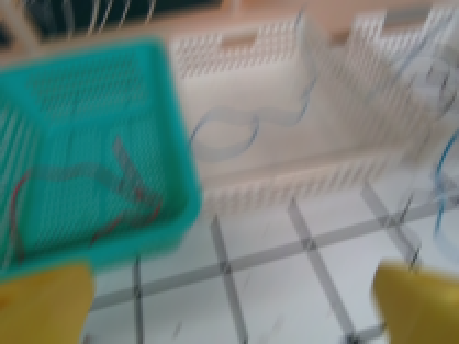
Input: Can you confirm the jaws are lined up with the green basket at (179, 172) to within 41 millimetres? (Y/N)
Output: N
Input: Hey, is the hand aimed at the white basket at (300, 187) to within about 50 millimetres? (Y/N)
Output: N
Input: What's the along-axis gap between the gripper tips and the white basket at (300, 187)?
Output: around 218 millimetres
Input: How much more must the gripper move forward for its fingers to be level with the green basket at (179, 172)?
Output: around 193 millimetres
